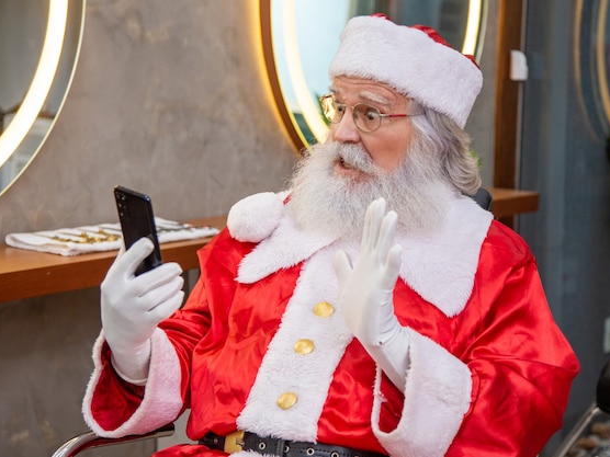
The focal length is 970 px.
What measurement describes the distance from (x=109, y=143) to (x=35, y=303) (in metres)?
0.44

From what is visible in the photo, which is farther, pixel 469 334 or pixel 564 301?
pixel 564 301

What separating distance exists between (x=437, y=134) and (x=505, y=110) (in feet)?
6.23

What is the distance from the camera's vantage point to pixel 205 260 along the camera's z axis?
76.4 inches

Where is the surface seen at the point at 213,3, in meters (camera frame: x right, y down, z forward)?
(-0.25, -0.62, 2.65)

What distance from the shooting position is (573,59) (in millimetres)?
3497

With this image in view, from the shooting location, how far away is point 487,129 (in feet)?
12.2

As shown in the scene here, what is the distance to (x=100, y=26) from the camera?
2.39 m

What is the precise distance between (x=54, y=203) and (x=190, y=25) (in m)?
0.62

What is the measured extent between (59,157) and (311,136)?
0.83 meters

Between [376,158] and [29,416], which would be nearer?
[376,158]

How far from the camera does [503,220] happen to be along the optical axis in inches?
145

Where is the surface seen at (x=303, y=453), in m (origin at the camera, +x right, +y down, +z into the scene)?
(0.00, 0.39, 1.67)

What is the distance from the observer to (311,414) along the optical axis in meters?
1.68

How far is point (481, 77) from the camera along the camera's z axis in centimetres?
199

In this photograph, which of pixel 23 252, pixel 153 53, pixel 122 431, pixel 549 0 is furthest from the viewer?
pixel 549 0

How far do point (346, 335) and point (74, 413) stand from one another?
1051 millimetres

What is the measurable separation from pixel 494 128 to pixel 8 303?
211cm

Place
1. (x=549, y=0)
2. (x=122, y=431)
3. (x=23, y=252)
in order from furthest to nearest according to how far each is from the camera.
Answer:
1. (x=549, y=0)
2. (x=23, y=252)
3. (x=122, y=431)

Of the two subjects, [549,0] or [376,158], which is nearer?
[376,158]

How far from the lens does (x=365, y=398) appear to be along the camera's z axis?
66.4 inches

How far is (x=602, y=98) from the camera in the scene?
11.3ft

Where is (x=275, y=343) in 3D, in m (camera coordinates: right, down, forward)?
(-0.05, 0.21, 1.76)
